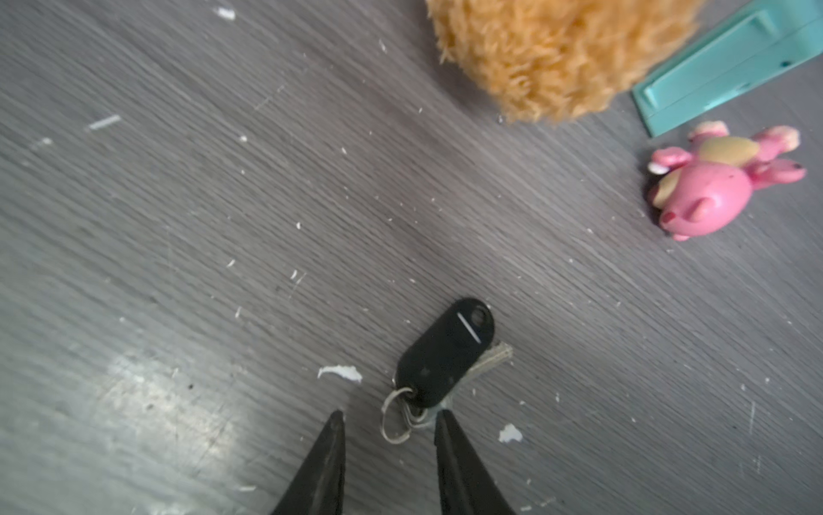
> how much sideways and how much vertical for the gripper to target the pink pig at (701, 195)
14.1 cm to the right, then 5.3 cm up
> Where's the black oblong fob at (444, 352) relative to the claw, left or right?
right
> What is the depth gap between the gripper fingertips and the pink pig at (701, 195), along the approach direction only?
about 6.6 cm
> Along the gripper's axis, how far is the black oblong fob at (444, 352) ahead of the jaws?
about 2.3 cm
> What's the vertical misalignment between the gripper heading and the black oblong fob at (444, 352), seen in the wrist cam?
0.7 cm up
